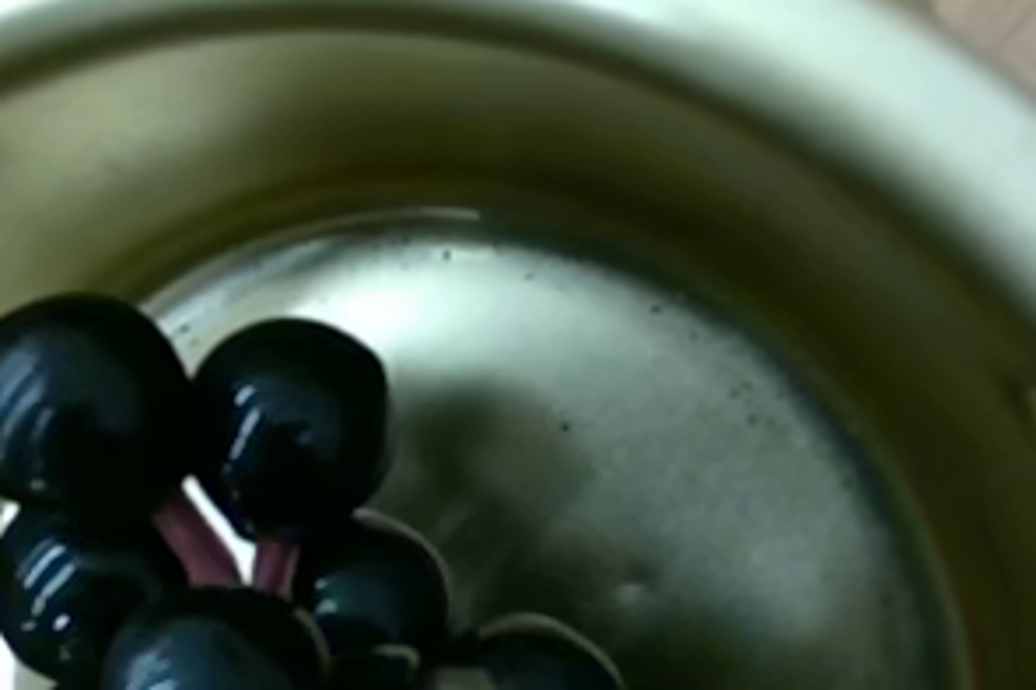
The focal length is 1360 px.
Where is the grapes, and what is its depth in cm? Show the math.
Position in the image: (75, 401)
Edge pixels: (75, 295), (75, 509)
Size in the image = 509 − 295 = 214 px
Real size ≈ 1.9 cm
Distance = focal length × real size ÷ size in the image = 1360 × 1.9 ÷ 214 = 12.1 cm
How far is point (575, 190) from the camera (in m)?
0.145
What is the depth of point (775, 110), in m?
0.090
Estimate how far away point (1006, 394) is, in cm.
10.5
